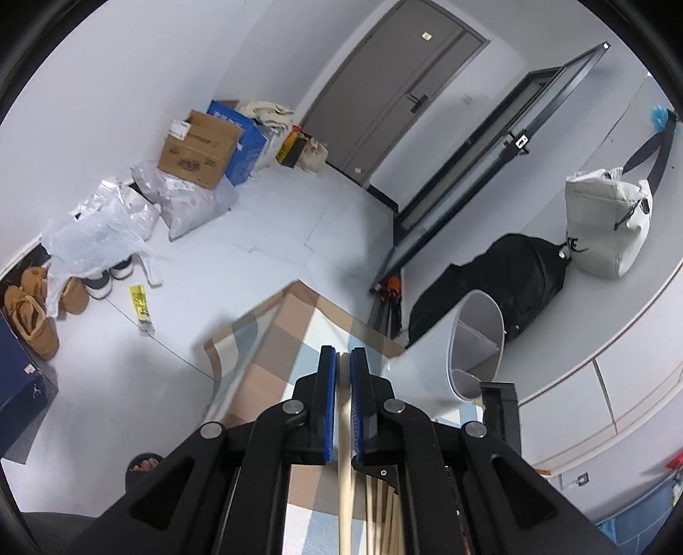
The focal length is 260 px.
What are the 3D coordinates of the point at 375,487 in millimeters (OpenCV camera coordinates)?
(39, 219, 233)

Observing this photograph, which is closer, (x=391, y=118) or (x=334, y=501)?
(x=334, y=501)

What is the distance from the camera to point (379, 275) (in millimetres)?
1313

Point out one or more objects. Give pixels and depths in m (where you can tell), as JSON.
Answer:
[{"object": "single wooden chopstick", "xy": [345, 478]}, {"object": "pale floor", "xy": [265, 231], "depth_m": 1.107}, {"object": "black backpack", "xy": [504, 278], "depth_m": 0.521}, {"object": "white utensil holder", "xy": [465, 346], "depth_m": 0.298}, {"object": "checked tablecloth", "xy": [273, 342], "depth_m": 0.290}]

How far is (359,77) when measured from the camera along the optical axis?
173.8cm

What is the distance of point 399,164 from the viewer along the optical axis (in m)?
2.177

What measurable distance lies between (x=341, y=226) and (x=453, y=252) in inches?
28.27

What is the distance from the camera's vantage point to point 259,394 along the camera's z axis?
0.783ft

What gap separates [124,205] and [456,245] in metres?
1.295

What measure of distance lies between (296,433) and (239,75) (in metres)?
1.385

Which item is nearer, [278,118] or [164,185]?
[164,185]

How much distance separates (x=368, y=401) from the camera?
0.080 metres

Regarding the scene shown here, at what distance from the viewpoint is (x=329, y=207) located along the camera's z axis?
64.70 inches

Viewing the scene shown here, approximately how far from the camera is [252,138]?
3.356 feet

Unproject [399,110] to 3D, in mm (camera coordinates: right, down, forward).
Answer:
(515, -1583, 1872)

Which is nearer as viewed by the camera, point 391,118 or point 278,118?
point 278,118

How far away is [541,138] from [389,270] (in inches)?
39.91

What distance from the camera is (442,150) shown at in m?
1.998
